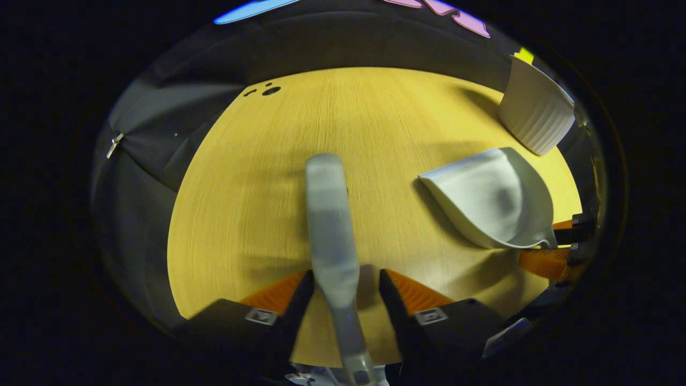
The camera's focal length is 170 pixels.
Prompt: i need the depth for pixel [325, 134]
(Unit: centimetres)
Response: Somewhere near 23.6 centimetres.

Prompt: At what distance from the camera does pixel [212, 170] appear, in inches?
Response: The depth is 9.1 inches.

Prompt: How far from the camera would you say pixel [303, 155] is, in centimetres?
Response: Approximately 22.2 centimetres.

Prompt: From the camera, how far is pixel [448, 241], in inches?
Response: Roughly 6.2 inches.

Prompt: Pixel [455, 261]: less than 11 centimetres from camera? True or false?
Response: false

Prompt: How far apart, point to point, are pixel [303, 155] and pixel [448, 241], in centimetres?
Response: Straight line: 21.8 centimetres.

